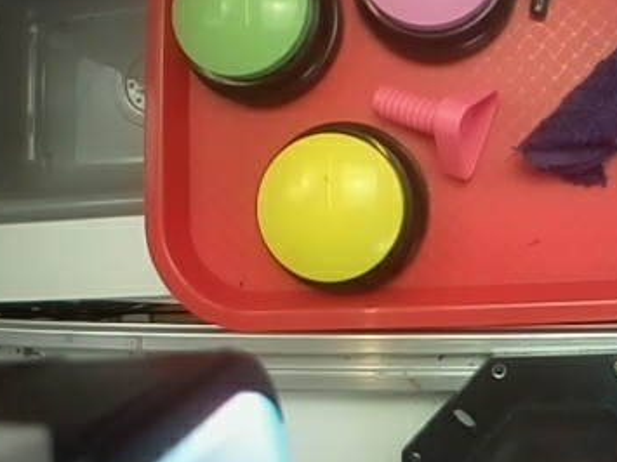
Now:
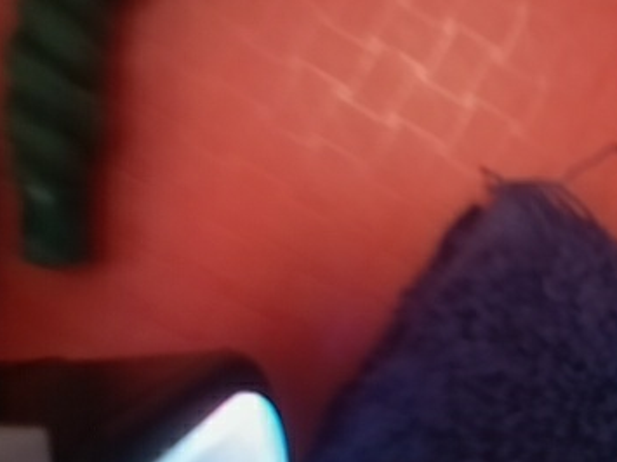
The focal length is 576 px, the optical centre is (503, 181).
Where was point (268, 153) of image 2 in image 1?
[592, 0]
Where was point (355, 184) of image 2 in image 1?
[612, 13]
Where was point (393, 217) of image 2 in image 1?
out of view
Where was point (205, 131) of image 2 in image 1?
out of view
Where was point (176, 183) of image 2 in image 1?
[568, 1]
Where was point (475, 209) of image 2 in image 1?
out of view
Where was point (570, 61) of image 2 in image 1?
out of view
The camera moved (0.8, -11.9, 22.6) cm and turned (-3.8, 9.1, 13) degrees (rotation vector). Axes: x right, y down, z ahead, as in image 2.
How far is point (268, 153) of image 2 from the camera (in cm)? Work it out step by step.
In image 1: (592, 0)
Lens distortion: small
With the camera's turn undone = (592, 0) rotated by (3.8, -9.1, -13) degrees = (454, -47)
Shift in y = -47 - 153 = -200 px
Pixels from centre = -47 - 181 = -228 px
Depth = (focal length × move down - pixels from centre × move ahead) / shift = (576 × (-11.9) - (-228) × 22.6) / (-200) = (-6854.4 - (-5152.8)) / (-200) = -1701.6 / (-200) = 8.5 cm
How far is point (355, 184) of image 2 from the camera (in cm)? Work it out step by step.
In image 1: (612, 13)
Lens distortion: small
With the camera's turn undone = (612, 13) rotated by (3.8, -9.1, -13) degrees = (476, -37)
Shift in y = -37 - 184 = -221 px
Pixels from centre = -37 - 181 = -218 px
Depth = (focal length × move down - pixels from centre × move ahead) / shift = (576 × (-11.9) - (-218) × 22.6) / (-221) = (-6854.4 - (-4926.8)) / (-221) = -1927.6 / (-221) = 8.7 cm
